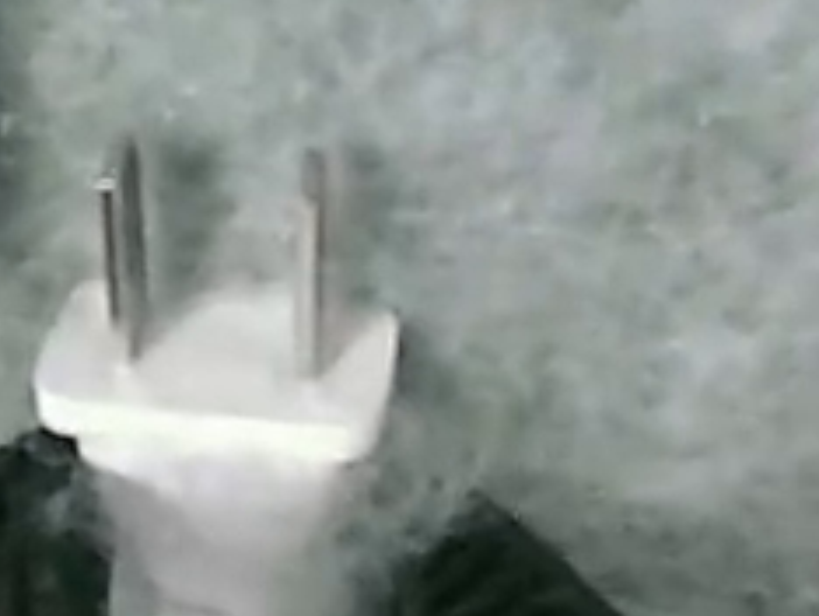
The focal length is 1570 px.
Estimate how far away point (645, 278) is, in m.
0.106
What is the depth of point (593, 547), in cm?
11.8
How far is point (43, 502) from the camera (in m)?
0.112
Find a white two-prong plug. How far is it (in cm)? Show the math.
Pixel: (225, 414)
Endpoints: (41, 365), (352, 471)
Apparent size = √((352 - 41)² + (471 - 365)²) = 329 px
Actual size ≈ 2.3 cm
Distance from the camera = focal length · actual size / apparent size = 1570 · 2.3 / 329 = 11.0 cm
